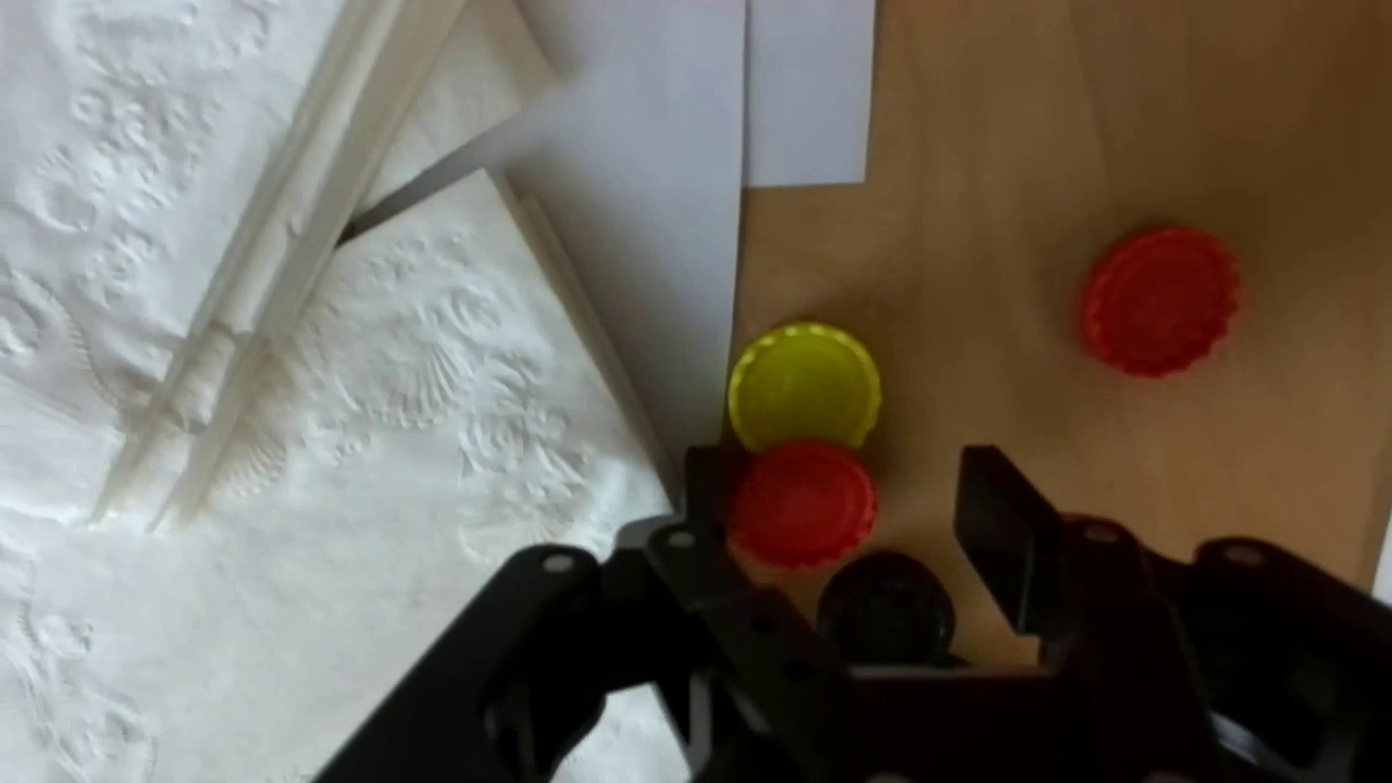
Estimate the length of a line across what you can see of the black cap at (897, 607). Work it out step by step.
True span ≈ 3.0 cm
Edge pixels: (817, 607), (953, 607)
Span in the image = 953 − 817 = 136 px
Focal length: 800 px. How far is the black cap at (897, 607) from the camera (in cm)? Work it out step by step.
Depth = focal length × true span ÷ span in the image = 800 × 3.0 ÷ 136 = 17.6 cm
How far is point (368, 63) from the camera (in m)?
0.12
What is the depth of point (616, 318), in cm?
15.9
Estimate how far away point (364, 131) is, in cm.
13.0
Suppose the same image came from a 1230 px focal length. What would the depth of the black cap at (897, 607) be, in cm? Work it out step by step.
Depth = focal length × true span ÷ span in the image = 1230 × 3.0 ÷ 136 = 27.1 cm
